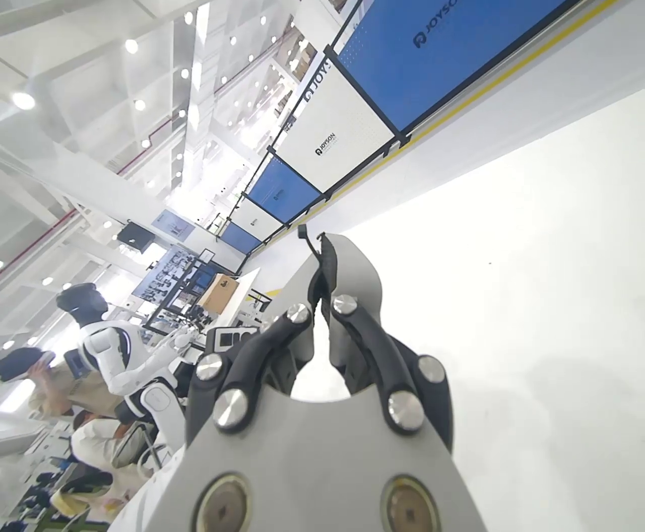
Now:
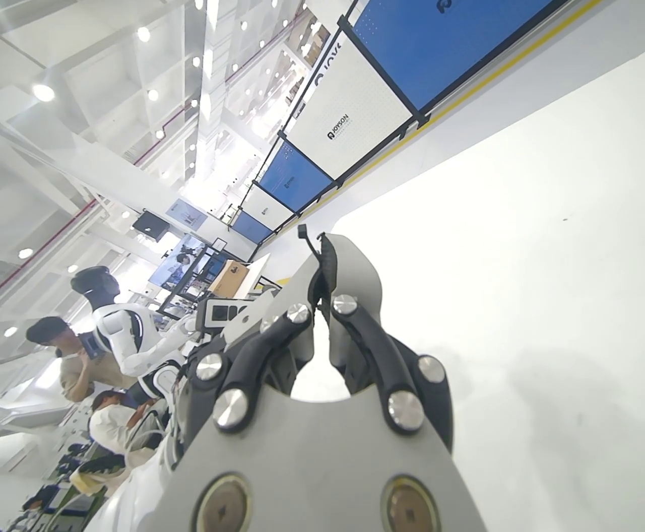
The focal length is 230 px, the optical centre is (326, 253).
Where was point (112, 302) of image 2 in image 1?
[99, 319]
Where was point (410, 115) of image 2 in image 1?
[392, 135]
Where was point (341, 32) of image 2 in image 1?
[328, 59]
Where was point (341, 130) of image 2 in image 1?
[329, 147]
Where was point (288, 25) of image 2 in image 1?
[276, 42]
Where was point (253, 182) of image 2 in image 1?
[242, 194]
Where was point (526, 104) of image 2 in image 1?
[494, 132]
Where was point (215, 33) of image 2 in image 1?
[204, 47]
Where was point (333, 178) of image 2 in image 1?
[321, 191]
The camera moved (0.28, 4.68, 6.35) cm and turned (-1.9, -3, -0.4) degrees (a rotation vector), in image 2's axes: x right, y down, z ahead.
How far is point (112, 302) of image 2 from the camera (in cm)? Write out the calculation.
In image 1: (99, 319)
Lens distortion: too large to triangulate
Estimated depth ≈ 133.2 cm
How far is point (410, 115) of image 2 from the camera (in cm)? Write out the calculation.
In image 1: (392, 135)
Lens distortion: small
Without the rotation = (392, 135) rotated by (1.9, 3, 0.4) degrees = (407, 124)
Shift in y = 124 − 115 = 9 px, too small to triangulate
Estimated depth ≈ 220.4 cm
